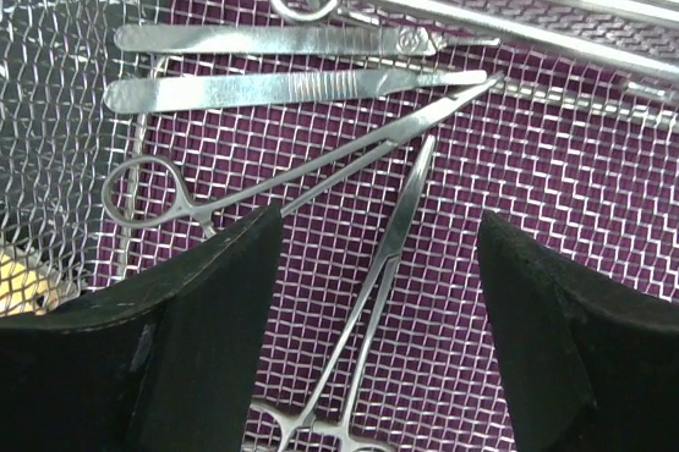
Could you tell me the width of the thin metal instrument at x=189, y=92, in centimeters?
About 1.1 centimeters
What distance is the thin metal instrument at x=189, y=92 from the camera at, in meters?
About 0.161 meters
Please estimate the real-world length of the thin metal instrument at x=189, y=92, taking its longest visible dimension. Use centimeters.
About 12.8 centimeters
